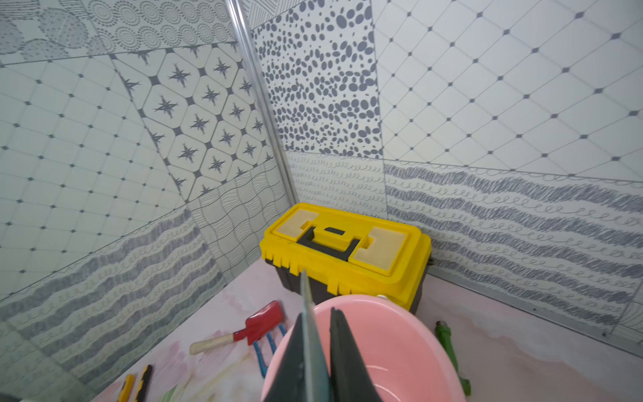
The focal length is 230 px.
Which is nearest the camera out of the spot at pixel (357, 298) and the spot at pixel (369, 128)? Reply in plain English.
That would be the spot at pixel (357, 298).
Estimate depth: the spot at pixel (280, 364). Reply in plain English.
Close to 6.8 cm.
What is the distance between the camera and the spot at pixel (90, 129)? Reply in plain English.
About 45.8 cm from the camera.
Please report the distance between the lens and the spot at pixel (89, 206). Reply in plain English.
Maybe 47.6 cm.
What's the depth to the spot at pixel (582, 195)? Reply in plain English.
The spot at pixel (582, 195) sits about 34.0 cm away.
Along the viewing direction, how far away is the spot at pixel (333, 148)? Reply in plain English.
63.4 cm.
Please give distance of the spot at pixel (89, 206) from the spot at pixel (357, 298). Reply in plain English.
It comes to 57.5 cm.
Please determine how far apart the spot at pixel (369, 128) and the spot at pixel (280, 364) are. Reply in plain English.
roughly 51.9 cm
